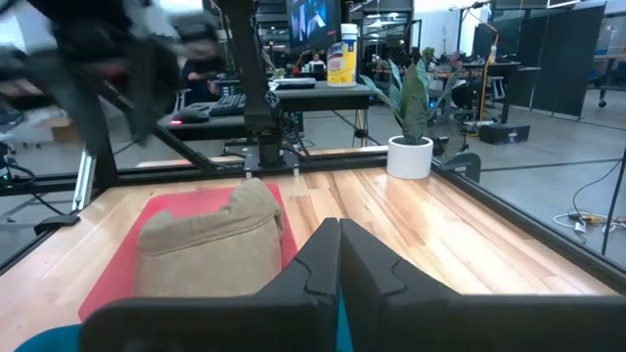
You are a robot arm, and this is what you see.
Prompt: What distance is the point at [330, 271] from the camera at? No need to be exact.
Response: Roughly 7 centimetres.

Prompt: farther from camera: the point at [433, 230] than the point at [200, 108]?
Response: No

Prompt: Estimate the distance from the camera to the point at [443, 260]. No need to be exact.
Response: 41 centimetres or so.

